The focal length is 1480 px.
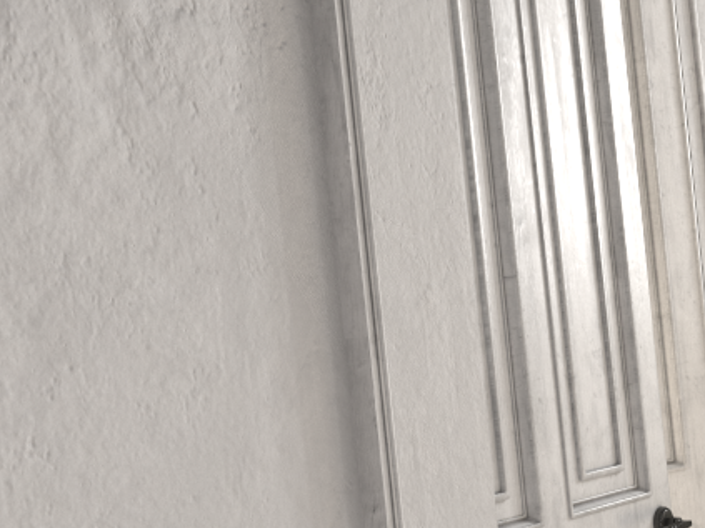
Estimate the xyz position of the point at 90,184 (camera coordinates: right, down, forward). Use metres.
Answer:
(-0.36, -0.11, 2.11)

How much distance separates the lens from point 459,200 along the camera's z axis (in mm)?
2826

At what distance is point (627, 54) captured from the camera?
407cm

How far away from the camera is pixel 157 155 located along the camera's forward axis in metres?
2.21

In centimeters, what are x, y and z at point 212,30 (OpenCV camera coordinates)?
(-21, -36, 234)

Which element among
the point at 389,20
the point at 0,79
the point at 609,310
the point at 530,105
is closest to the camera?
the point at 0,79

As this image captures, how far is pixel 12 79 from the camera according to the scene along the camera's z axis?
6.64 ft

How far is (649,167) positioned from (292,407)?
1.97m

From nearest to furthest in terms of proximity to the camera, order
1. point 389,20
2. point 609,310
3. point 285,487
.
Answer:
point 285,487 → point 389,20 → point 609,310

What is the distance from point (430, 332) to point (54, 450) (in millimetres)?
897

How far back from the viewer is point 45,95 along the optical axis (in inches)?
81.2

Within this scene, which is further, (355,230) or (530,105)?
(530,105)

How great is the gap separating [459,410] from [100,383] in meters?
0.87

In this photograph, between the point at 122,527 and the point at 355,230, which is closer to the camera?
the point at 122,527

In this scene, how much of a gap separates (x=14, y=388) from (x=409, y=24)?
115 centimetres

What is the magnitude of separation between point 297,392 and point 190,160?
16.1 inches

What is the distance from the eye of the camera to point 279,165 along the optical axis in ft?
7.96

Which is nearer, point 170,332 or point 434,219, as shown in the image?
point 170,332

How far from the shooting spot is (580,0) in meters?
3.40

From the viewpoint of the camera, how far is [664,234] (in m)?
4.03

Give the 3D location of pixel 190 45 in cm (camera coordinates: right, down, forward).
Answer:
(-24, -33, 230)

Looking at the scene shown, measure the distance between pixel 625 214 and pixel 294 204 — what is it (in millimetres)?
1211

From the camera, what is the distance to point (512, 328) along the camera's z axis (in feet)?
9.78
